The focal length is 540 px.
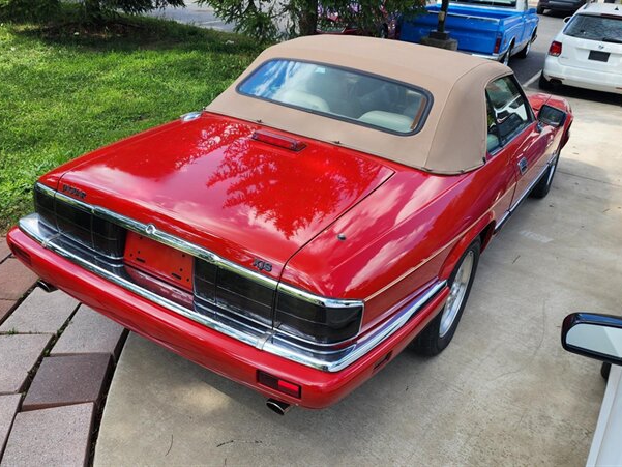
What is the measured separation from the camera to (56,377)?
109 inches

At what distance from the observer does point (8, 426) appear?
250cm

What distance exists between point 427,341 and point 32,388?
2.07m

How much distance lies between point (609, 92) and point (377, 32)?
405cm

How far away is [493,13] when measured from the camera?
9738mm

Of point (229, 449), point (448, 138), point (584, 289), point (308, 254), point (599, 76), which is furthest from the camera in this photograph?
point (599, 76)

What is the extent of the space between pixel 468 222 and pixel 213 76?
239 inches

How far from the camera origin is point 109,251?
2494mm

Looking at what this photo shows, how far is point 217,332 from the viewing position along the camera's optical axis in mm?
2211

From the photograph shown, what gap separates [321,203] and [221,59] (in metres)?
7.26

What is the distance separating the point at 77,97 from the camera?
266 inches

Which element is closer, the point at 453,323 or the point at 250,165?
the point at 250,165

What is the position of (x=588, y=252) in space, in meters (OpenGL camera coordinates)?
(2.28, -0.15, -4.50)

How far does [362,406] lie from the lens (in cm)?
282

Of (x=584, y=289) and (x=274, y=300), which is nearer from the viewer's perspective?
(x=274, y=300)

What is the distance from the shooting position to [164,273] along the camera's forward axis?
241cm

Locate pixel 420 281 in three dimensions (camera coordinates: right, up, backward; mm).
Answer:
(507, -220, -2517)

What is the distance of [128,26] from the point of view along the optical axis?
10619 mm

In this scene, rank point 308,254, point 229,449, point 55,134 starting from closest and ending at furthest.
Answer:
point 308,254 → point 229,449 → point 55,134

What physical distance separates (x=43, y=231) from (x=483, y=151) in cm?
244

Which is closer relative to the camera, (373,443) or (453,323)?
(373,443)

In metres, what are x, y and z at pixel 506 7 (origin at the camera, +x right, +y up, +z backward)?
(3.64, 4.19, -10.15)

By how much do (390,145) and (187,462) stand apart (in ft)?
6.08
